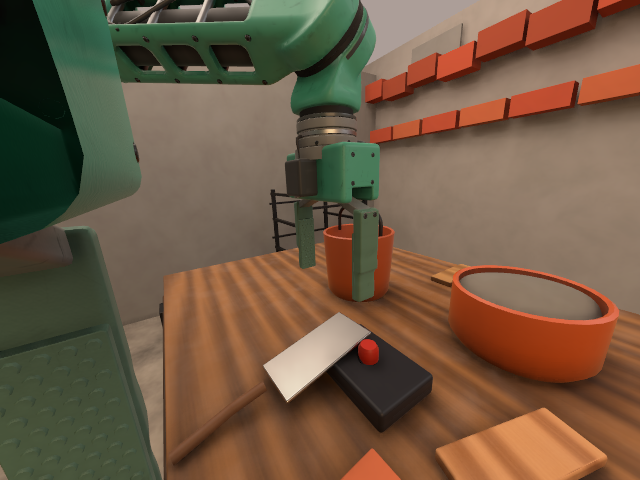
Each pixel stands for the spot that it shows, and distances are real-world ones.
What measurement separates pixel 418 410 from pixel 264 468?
0.559 ft

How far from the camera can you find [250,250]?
223.4 cm

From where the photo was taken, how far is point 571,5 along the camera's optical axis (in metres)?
1.289

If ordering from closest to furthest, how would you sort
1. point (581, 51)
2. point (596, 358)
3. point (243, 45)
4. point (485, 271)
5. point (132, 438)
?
point (132, 438), point (243, 45), point (596, 358), point (485, 271), point (581, 51)

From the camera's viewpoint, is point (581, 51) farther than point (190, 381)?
Yes

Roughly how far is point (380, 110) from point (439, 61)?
2.660ft

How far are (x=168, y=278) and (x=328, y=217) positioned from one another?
2.078m

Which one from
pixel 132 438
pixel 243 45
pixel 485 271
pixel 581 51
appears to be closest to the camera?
pixel 132 438

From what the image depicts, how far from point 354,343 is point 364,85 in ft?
9.566

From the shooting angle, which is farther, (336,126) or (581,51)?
(581,51)

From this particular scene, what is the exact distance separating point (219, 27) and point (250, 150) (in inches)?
79.04

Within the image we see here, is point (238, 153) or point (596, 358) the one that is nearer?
point (596, 358)

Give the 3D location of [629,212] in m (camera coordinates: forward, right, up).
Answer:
(1.344, 1.748, 0.155)

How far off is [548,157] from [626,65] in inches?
20.00

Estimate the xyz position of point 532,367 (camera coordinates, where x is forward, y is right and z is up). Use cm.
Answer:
(28.9, 25.8, -15.5)

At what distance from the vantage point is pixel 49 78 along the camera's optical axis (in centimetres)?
4.5

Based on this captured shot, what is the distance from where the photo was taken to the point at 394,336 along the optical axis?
39.2 cm

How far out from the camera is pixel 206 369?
33.9cm

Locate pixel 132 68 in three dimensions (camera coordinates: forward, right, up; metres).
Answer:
(0.265, -0.209, 0.191)

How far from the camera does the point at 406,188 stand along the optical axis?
254.8cm

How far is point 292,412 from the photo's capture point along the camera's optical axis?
272 millimetres

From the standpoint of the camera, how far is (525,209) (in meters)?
1.732

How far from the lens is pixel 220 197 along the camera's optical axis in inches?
78.84
